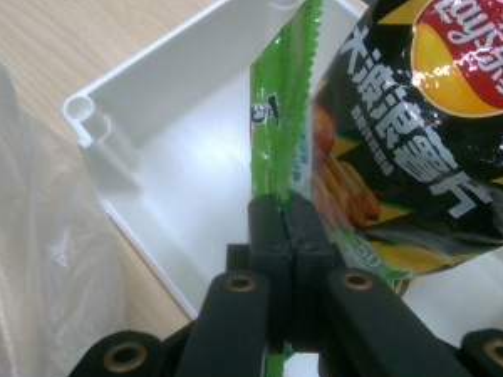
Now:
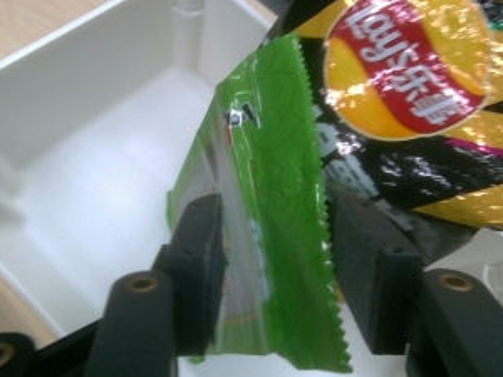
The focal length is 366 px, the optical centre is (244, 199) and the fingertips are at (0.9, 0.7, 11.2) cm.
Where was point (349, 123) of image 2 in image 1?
[432, 102]
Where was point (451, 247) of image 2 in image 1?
out of view
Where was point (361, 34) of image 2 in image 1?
[448, 18]
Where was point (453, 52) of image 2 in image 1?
out of view
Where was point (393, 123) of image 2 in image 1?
[476, 100]
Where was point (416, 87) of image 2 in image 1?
[502, 66]
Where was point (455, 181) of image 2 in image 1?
out of view
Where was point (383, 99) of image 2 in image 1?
[467, 79]
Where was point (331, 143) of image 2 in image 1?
[414, 120]
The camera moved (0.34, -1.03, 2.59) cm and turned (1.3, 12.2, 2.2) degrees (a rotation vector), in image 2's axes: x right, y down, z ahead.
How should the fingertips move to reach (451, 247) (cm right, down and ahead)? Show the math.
In image 1: out of view, so can't triangulate
Estimated depth ~ 12.9 cm
Right of the camera = (x - centre x) * depth / focal length = (451 - 244) * 12.9 / 366 = 7.3 cm
Down from the camera = (y - centre y) * depth / focal length = (247 - 199) * 12.9 / 366 = 1.7 cm
From the fingertips = (right, down, depth) - fingertips = (7.3, 1.7, 12.9) - (0.9, 0.7, 11.2) = (6.4, 1.0, 1.7) cm
Is that point where the fingertips would close? no
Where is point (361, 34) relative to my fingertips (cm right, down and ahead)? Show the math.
In image 1: (448, 18)
Lens distortion: small, but there's too little parallax to triangulate reliably
Estimated depth ~ 13.2 cm
Right of the camera = (x - centre x) * depth / focal length = (361 - 244) * 13.2 / 366 = 4.2 cm
Down from the camera = (y - centre y) * depth / focal length = (34 - 199) * 13.2 / 366 = -6.0 cm
From the fingertips = (right, down, depth) - fingertips = (4.2, -6.0, 13.2) - (0.9, 0.7, 11.2) = (3.3, -6.7, 2.0) cm
Is that point where the fingertips would close? no
